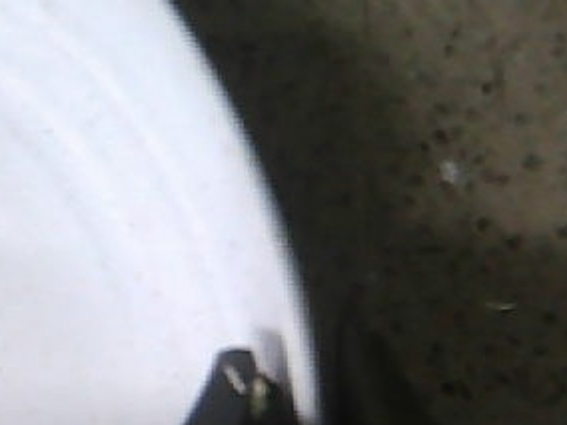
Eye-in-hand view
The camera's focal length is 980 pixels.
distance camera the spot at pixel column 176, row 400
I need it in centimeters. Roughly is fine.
The spot at pixel column 176, row 400 lies at roughly 14 centimeters from the camera.

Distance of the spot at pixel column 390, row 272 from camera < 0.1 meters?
no

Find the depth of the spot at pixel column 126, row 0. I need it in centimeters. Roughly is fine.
The camera sees the spot at pixel column 126, row 0 at a depth of 14 centimeters.

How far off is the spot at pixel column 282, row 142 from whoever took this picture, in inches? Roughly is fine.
The spot at pixel column 282, row 142 sits 6 inches from the camera.

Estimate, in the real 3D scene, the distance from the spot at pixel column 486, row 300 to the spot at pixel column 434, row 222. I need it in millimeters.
From the spot at pixel column 486, row 300 to the spot at pixel column 434, row 222 it is 13 millimeters.

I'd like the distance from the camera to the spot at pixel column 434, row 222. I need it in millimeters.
From where the picture was taken, the spot at pixel column 434, row 222 is about 144 millimeters away.

